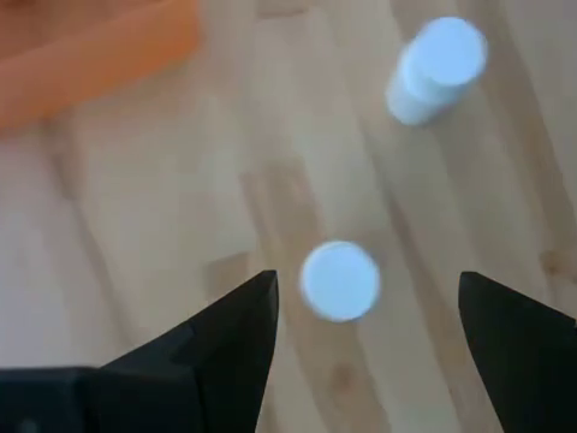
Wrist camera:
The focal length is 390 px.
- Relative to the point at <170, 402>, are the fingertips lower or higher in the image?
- Higher.
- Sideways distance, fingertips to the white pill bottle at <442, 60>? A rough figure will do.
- Right 2 inches.
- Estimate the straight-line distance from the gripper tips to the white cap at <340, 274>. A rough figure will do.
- 3 inches.
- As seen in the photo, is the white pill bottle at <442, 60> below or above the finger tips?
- Above.
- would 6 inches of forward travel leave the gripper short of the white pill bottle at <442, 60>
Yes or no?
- No.
